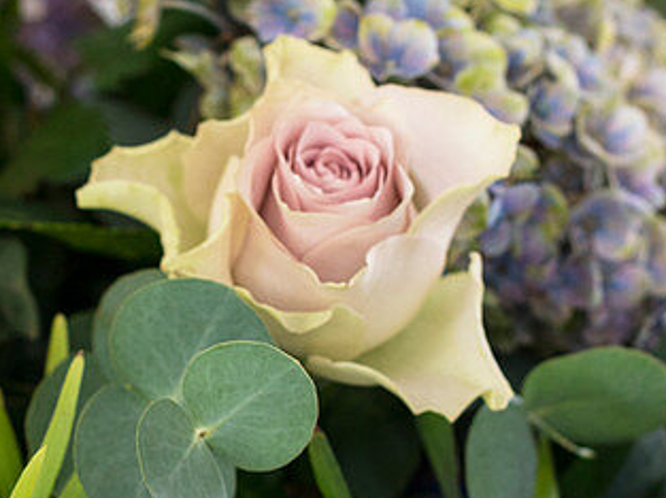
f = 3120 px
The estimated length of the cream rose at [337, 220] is 6.6 cm.
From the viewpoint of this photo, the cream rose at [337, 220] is 48.1 cm away.
